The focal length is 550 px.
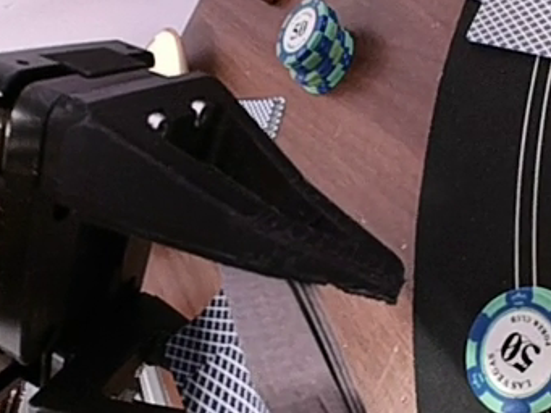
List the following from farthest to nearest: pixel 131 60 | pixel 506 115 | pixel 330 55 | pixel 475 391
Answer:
pixel 330 55 → pixel 506 115 → pixel 475 391 → pixel 131 60

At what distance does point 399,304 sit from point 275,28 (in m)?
0.223

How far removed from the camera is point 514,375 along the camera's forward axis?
0.491ft

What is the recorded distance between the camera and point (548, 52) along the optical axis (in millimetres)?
173

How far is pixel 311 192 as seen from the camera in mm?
134

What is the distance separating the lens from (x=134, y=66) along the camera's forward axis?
13.4cm

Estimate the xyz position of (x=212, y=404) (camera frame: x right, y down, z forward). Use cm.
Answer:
(-1.6, 4.9, 12.9)

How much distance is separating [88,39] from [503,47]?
472 mm

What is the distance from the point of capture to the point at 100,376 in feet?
0.473

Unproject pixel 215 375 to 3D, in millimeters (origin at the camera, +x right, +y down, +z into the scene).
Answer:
(-15, 43, 135)

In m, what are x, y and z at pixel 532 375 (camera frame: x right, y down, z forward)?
(0.076, 0.049, 0.145)

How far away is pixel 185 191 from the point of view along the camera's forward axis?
104 mm

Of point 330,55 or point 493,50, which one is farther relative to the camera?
point 330,55

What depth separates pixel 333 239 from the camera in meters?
0.118

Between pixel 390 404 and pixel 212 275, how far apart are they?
167 mm

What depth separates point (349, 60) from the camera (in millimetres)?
277

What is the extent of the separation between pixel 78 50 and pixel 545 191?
0.146 meters

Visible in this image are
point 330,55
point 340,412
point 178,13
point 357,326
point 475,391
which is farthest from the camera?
point 178,13

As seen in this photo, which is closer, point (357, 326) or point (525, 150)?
point (525, 150)

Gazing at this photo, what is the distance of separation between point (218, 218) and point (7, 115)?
5.1cm

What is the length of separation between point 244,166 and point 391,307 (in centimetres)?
10.3

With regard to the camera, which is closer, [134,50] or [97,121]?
[97,121]

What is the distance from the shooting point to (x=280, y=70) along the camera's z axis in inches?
13.21
